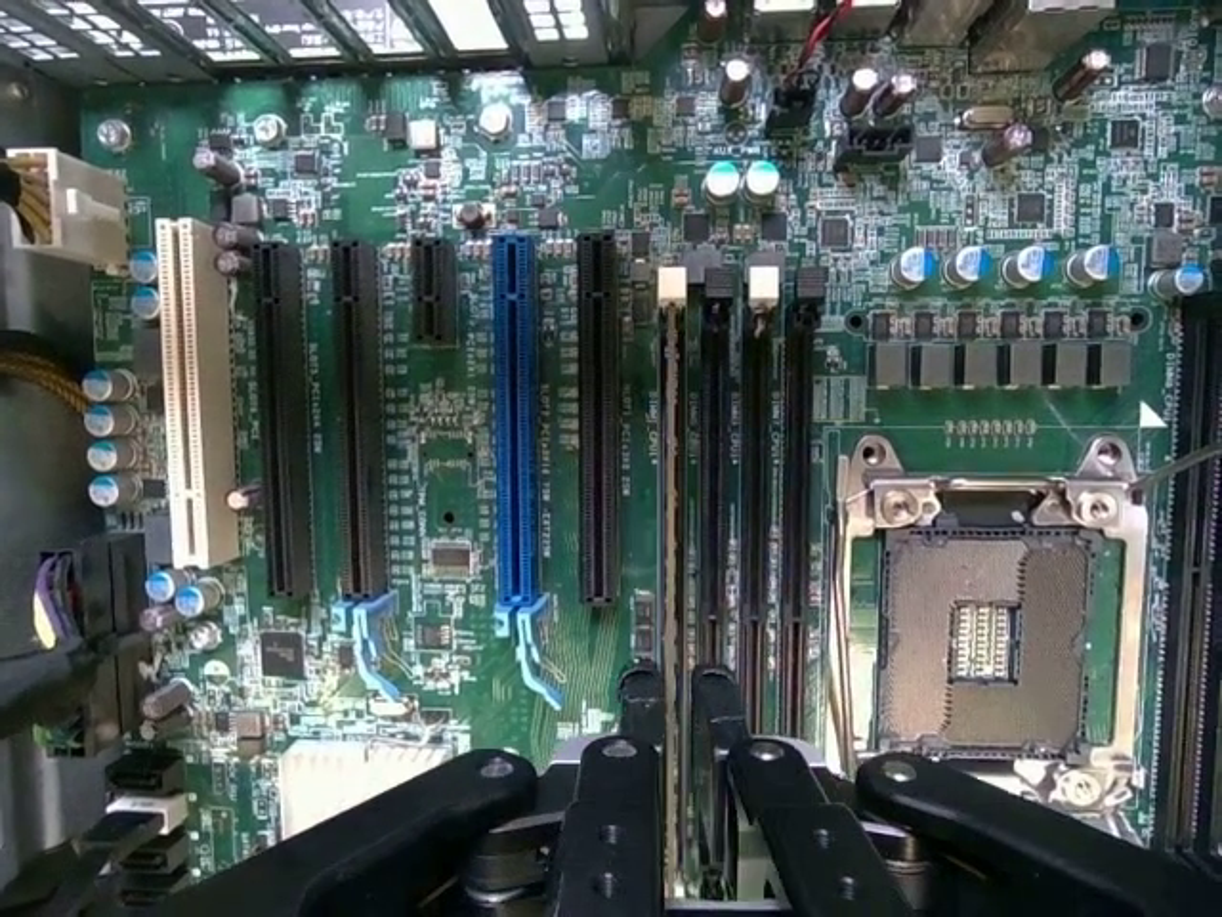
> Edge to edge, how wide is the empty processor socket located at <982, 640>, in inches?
Best guess: 1.9 in.
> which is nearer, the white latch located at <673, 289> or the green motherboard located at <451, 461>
Closer: the white latch
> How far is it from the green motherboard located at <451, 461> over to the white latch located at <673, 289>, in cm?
Just about 7.2 cm.
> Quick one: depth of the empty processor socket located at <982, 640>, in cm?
About 18.7 cm from the camera.
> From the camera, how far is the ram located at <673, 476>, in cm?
Close to 18.7 cm.
